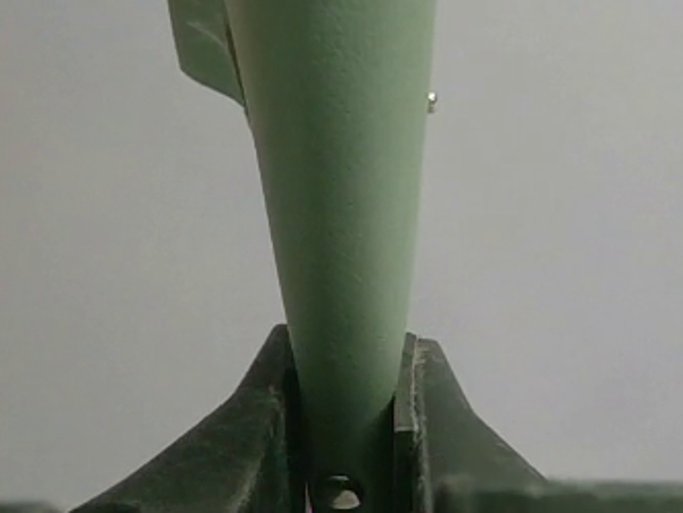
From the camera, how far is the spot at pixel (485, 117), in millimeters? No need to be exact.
619
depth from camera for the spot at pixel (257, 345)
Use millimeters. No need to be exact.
713
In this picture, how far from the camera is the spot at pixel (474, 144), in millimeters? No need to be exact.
622
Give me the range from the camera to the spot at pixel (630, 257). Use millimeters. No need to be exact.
662
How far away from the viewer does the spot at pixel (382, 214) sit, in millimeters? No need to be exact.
106
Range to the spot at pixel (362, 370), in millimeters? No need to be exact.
111
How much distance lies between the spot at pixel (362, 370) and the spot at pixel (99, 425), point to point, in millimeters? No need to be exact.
641
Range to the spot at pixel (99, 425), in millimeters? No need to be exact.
711
